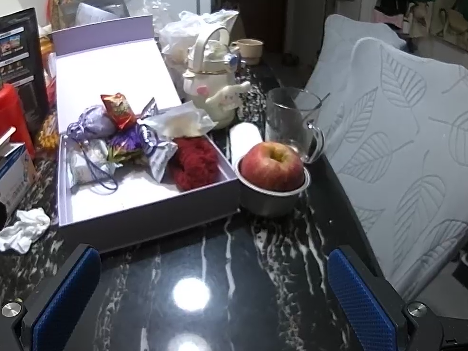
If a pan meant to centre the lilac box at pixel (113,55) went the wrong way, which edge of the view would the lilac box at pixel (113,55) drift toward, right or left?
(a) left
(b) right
(a) left

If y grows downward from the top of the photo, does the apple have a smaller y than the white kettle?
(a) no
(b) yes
(a) no

